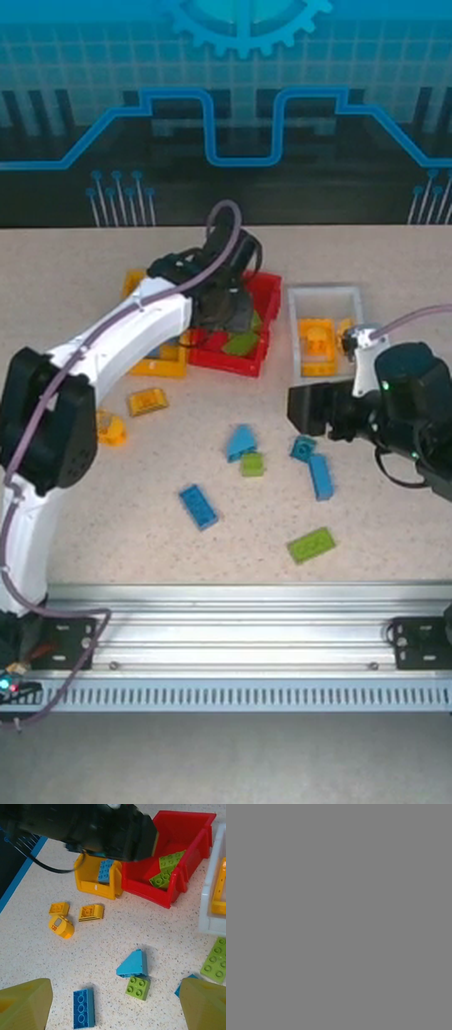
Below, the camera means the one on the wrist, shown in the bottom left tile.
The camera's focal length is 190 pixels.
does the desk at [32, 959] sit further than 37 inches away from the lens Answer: no
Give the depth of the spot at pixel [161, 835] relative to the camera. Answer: 41.4 centimetres
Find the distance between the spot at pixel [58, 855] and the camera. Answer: 64.0 centimetres
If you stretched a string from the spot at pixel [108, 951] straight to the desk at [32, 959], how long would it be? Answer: 21.5 centimetres
